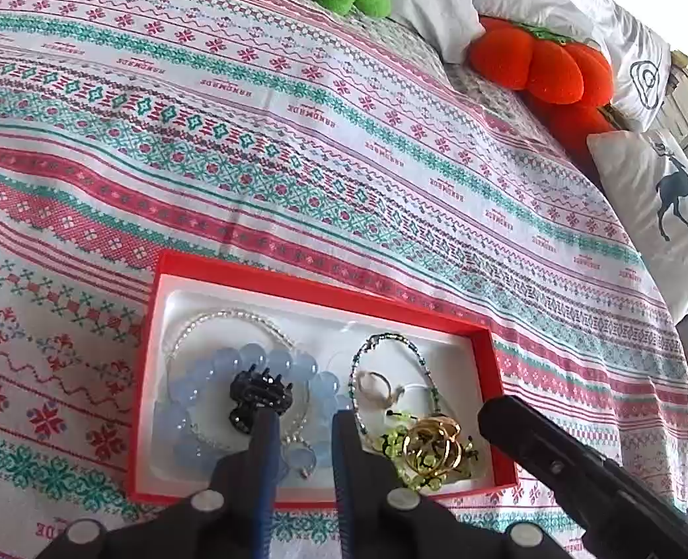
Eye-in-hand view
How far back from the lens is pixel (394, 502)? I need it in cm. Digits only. 7.1
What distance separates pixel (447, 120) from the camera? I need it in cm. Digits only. 38.7
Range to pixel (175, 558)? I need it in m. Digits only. 0.054
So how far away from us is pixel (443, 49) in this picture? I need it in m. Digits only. 0.654
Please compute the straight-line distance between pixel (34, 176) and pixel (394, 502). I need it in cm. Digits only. 21.8
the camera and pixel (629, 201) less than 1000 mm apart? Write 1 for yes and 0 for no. 1
